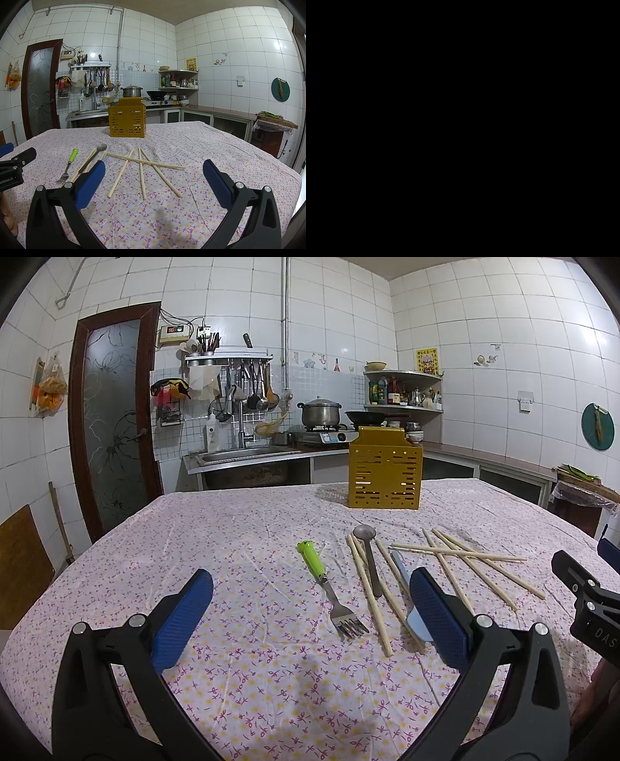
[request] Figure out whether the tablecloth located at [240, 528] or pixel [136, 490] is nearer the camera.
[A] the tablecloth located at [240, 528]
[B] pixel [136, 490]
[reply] A
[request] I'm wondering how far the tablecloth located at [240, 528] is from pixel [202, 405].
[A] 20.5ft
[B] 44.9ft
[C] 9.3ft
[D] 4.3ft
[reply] D
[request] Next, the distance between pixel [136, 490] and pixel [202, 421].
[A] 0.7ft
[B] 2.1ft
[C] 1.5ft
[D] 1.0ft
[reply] B
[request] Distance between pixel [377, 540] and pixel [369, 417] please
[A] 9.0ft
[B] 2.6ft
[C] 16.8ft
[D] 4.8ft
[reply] D
